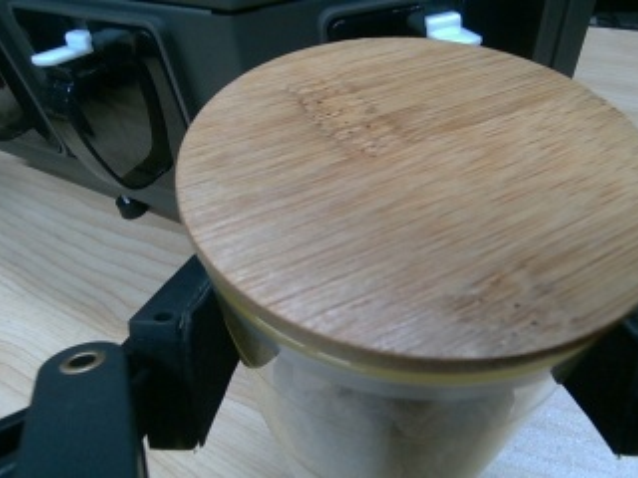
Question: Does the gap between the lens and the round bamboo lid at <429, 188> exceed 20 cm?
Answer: Nope.

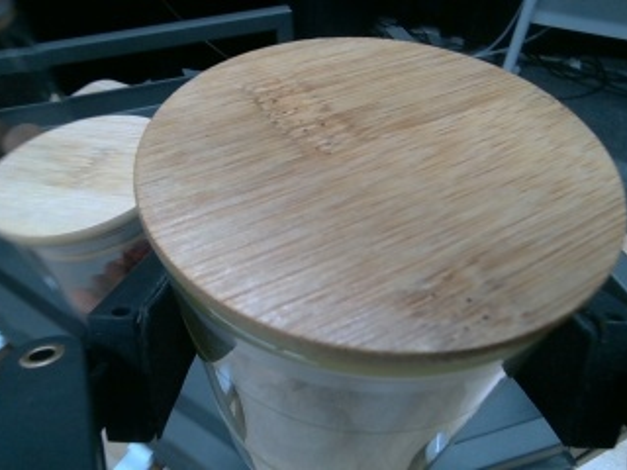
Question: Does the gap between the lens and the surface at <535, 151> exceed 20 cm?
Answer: Nope.

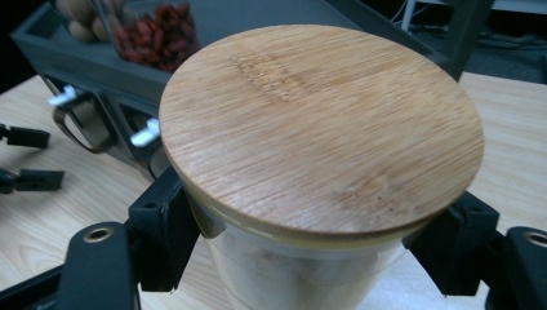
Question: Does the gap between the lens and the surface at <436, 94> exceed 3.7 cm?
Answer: Yep.

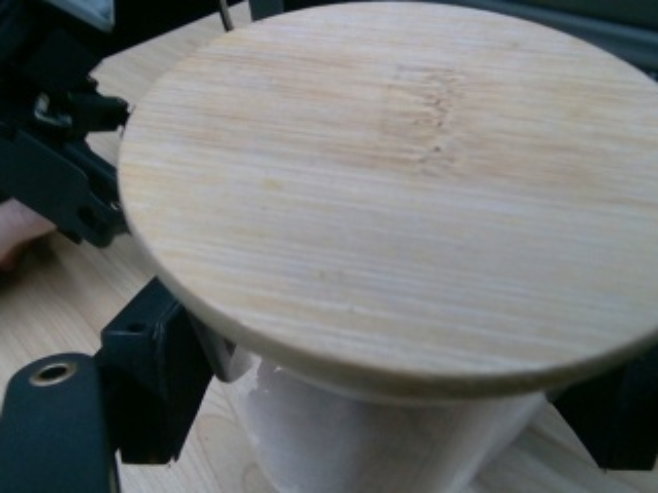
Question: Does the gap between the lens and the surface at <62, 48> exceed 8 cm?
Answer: Yep.

